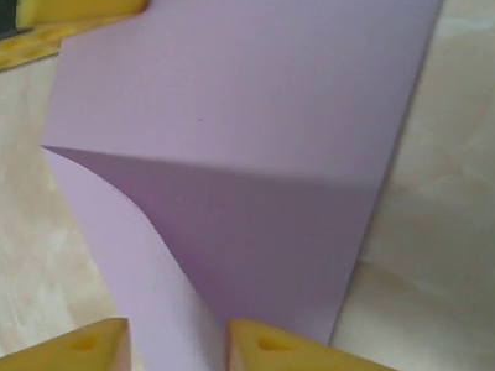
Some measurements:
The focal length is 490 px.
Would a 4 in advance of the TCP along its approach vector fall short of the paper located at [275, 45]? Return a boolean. false
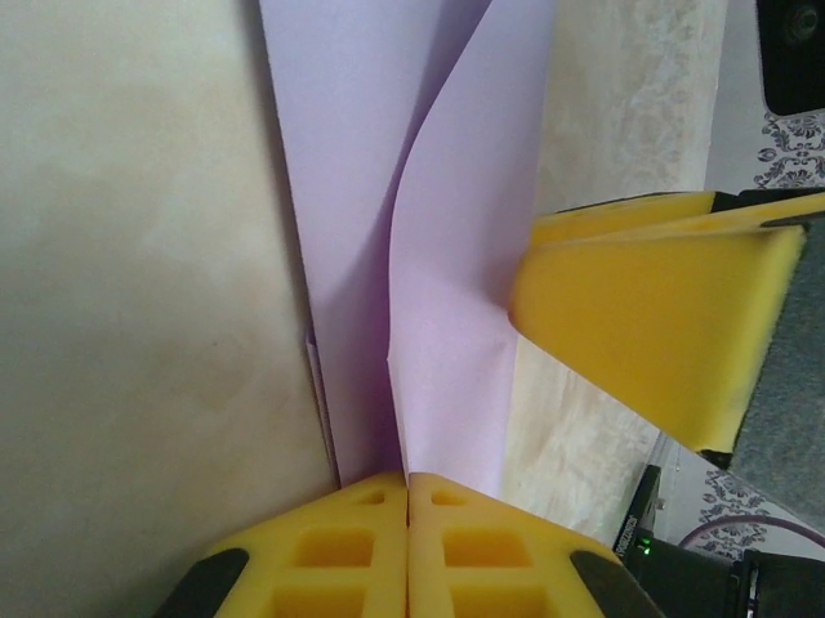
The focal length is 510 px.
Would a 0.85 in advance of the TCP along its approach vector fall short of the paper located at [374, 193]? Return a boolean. false
